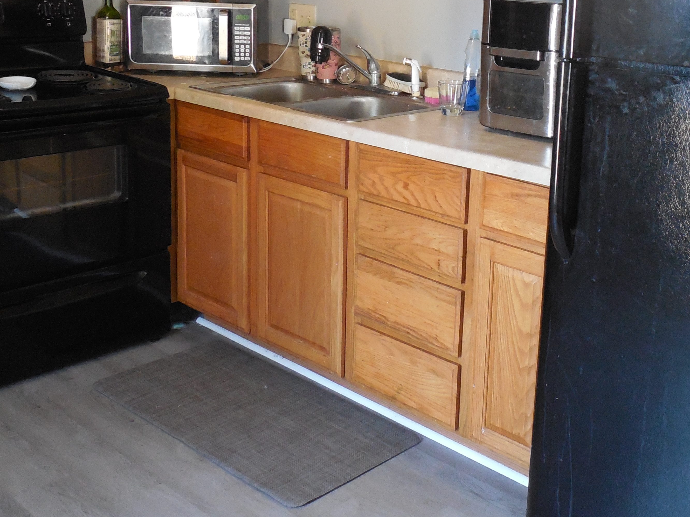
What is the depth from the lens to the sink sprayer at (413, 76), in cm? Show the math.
Edges: (406, 57), (417, 97)
Real size across the line of sight ≈ 14.3 cm
Size in pixels = √((417 - 406)² + (97 - 57)²) = 41 px
Focal length ≈ 920 px
Distance = focal length × real size / size in pixels = 920 × 14.3 / 41 = 320.9 cm
